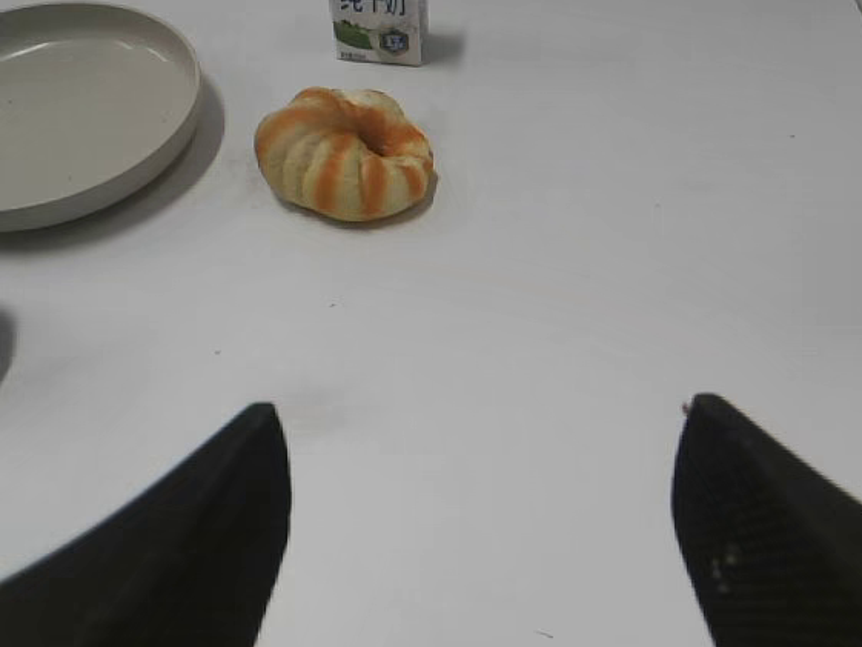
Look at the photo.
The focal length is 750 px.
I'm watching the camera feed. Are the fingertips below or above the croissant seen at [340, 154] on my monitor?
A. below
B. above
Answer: A.
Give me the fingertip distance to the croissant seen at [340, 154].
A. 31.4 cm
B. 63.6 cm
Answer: A.
